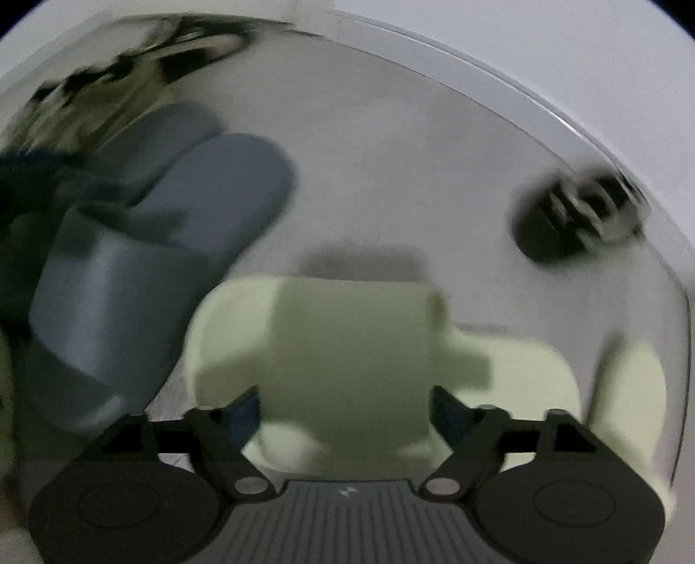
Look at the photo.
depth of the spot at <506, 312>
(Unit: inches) About 8.3 inches.
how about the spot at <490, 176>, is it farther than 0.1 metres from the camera Yes.
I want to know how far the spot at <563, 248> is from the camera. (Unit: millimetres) About 194 millimetres.
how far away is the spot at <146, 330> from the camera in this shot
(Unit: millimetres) About 150 millimetres.
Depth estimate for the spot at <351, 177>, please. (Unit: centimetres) About 23.9 centimetres.
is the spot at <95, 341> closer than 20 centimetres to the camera Yes.
